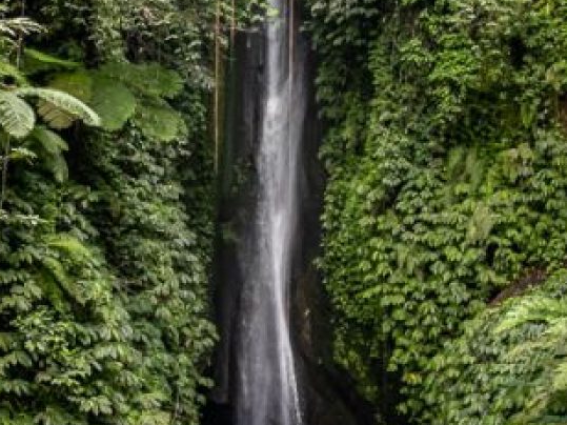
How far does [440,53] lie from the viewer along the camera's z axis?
10513 millimetres

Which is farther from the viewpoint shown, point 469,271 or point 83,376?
point 469,271

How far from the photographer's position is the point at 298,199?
1347 centimetres

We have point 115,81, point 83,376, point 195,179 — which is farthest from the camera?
point 195,179

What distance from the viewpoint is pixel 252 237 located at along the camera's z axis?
1392 cm

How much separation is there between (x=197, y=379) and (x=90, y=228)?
2690 mm

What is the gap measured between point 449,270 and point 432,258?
28 centimetres

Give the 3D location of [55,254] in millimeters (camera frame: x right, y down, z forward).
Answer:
(-2159, 391, 7606)

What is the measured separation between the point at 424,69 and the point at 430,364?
3.90m

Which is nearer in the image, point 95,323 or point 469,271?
point 95,323

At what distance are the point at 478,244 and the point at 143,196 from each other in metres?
4.15

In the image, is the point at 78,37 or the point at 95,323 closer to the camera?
the point at 95,323

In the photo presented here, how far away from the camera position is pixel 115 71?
9032 mm

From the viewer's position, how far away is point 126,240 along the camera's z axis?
933 centimetres

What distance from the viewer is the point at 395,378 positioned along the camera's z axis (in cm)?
1080

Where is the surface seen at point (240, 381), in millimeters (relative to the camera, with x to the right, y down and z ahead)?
(-713, 2787, 13321)

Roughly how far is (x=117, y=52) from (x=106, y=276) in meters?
2.57

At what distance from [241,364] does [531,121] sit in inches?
248

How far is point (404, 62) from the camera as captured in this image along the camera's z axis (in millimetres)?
11024

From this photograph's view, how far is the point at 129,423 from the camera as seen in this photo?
7.46 meters

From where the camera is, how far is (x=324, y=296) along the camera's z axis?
40.5ft

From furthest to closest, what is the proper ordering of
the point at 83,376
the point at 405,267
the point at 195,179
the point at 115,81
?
the point at 195,179
the point at 405,267
the point at 115,81
the point at 83,376

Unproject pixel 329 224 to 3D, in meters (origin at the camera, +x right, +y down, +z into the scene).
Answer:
(0.69, 0.18, 11.97)
